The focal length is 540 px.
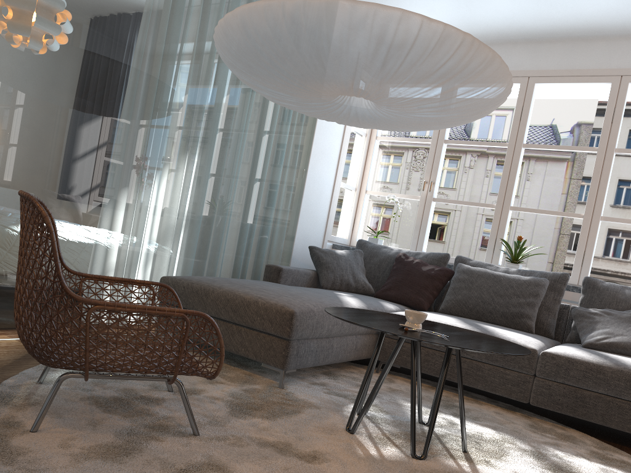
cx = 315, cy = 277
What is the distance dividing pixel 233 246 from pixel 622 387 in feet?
8.41

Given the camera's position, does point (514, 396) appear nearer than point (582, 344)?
Yes

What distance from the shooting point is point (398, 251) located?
4456 millimetres

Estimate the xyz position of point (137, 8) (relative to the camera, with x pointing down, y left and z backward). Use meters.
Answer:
(-1.44, 0.96, -2.93)

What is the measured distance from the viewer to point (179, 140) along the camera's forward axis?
3.33 m

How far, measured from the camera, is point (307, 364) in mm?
2840

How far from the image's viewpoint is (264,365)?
109 inches

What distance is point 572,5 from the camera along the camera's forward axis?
155 inches

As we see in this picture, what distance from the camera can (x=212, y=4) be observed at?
132 inches

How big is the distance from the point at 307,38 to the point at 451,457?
68.5 inches

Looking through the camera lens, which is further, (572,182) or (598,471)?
(572,182)

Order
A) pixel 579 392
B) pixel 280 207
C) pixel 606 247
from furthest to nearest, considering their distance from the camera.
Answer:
pixel 606 247
pixel 280 207
pixel 579 392

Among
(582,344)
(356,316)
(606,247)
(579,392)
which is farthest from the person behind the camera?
(606,247)

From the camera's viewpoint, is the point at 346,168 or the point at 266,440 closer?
the point at 266,440

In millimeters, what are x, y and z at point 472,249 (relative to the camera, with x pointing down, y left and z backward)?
(-3075, -17458, -60422)

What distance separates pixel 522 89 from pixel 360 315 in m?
3.25

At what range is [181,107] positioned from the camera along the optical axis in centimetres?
330

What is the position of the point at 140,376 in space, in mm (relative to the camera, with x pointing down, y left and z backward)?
(321, 567, -1763)

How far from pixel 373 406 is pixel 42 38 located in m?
2.34

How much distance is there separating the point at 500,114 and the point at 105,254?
62474mm

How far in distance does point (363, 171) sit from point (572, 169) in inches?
2216

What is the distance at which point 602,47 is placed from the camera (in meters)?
4.29

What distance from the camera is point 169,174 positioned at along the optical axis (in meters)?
3.31
